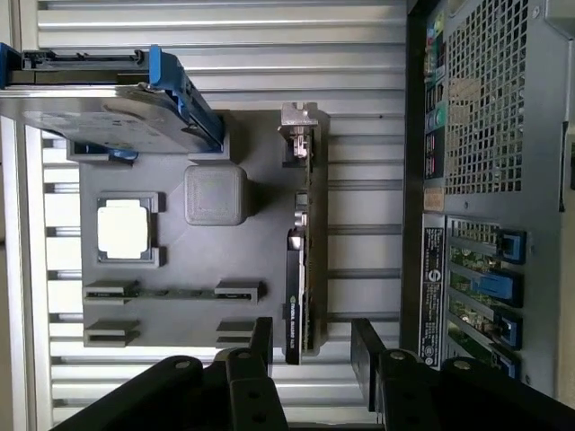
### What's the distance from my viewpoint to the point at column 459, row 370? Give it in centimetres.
10.3 centimeters

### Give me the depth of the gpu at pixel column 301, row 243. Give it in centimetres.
23.5 centimeters

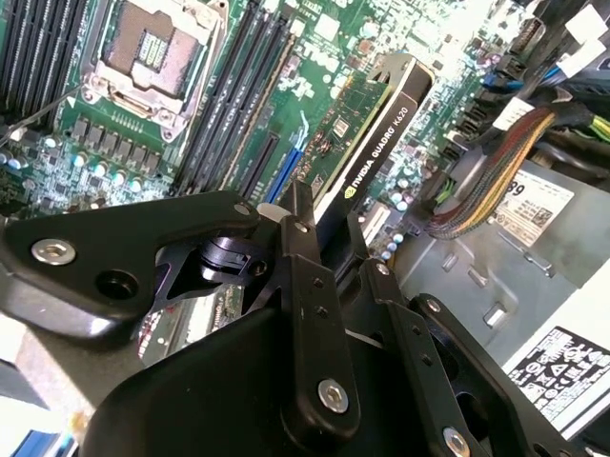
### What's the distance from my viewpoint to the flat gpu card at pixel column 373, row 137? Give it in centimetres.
12.8 centimeters

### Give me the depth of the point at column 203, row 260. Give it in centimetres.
10.4 centimeters

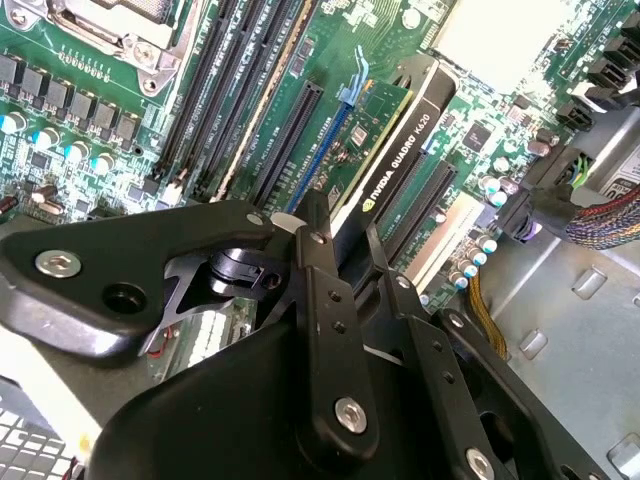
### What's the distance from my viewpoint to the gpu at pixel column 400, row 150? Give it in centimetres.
14.3 centimeters

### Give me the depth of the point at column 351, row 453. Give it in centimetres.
5.8 centimeters

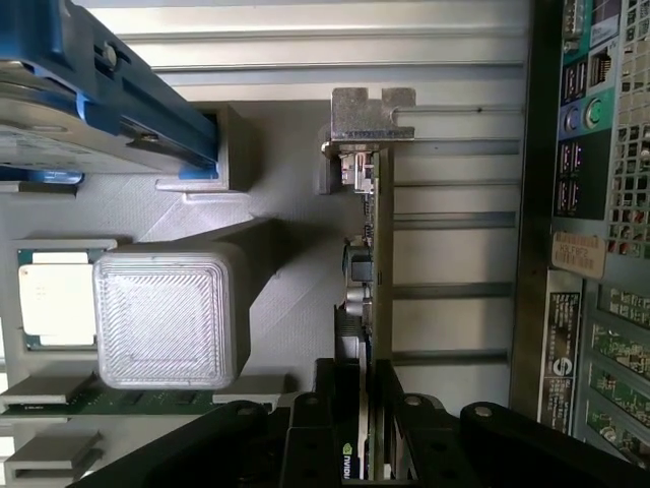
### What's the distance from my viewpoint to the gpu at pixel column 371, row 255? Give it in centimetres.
15.7 centimeters

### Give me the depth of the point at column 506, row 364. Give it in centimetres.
22.9 centimeters

